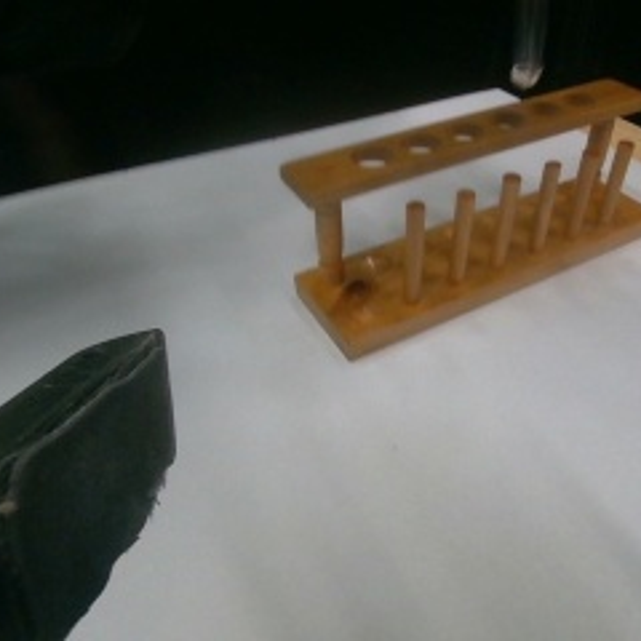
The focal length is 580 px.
the wooden peg rack depth estimate: 33 cm
the wooden peg rack grasp width: 10 cm
